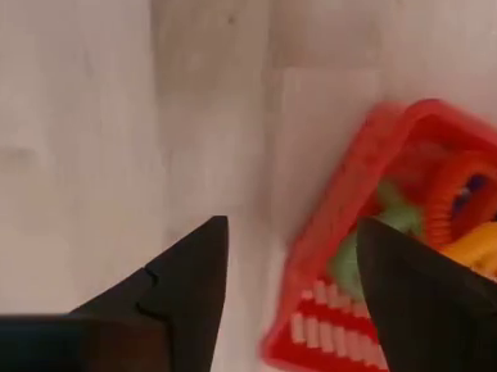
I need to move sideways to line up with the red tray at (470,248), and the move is 2.7in right.
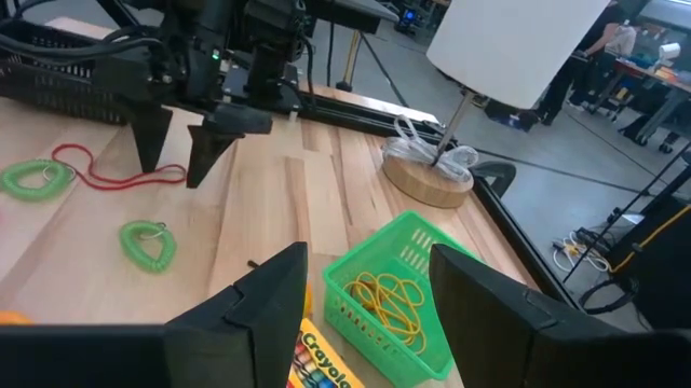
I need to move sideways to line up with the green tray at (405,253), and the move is 2.2in right.
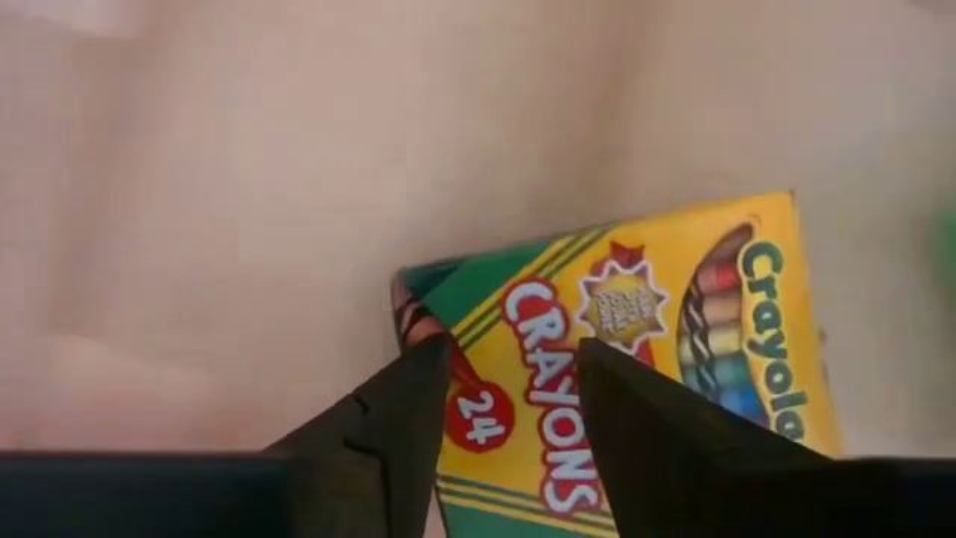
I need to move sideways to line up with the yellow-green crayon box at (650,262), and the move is 1.2in right.
